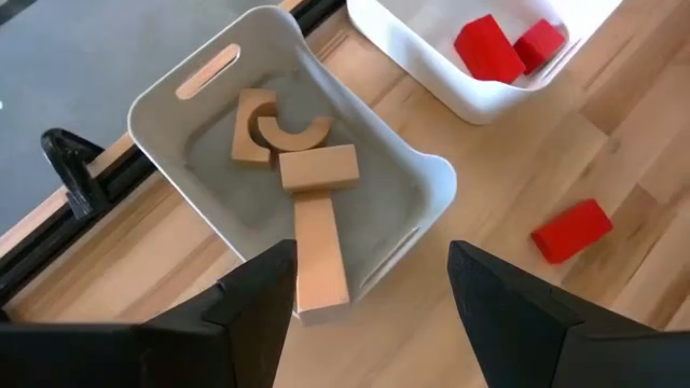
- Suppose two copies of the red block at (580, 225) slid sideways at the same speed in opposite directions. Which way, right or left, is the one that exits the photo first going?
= right
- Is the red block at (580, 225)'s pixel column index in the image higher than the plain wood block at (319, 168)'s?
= yes
